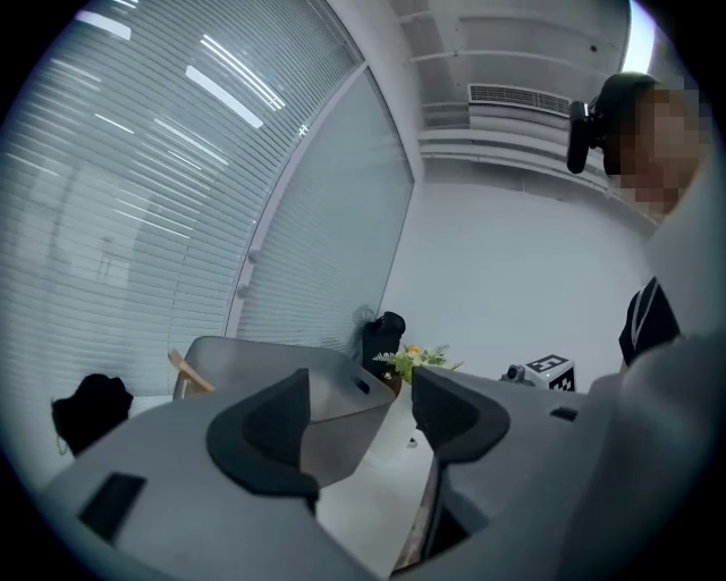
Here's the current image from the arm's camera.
Q1. From the camera's viewpoint, is pixel (395, 313) closer in than pixel (242, 235)?
A1. no

Q2. Now find how far pixel (242, 235) is from the container seen at (272, 367). Tell me briefly.
A2. Around 0.36 m.

Q3. Of the container seen at (272, 367) and pixel (437, 184), is the latter farther from the camera?
A3. yes

Q4. what is distance of pixel (507, 191) to the camera
Tell me briefly.
A4. Close to 1.31 m.

